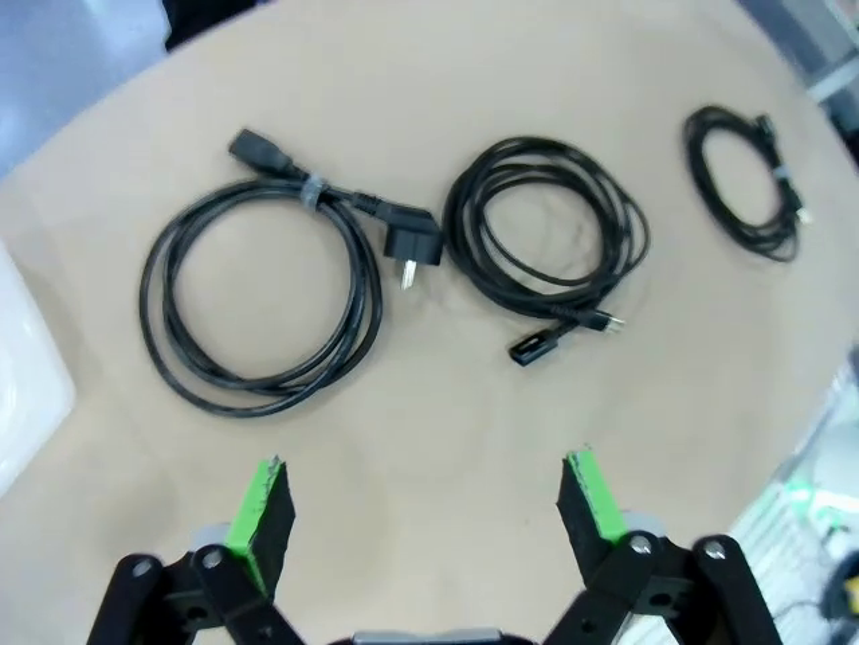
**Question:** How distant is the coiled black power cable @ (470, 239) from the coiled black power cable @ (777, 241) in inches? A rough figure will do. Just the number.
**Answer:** 12

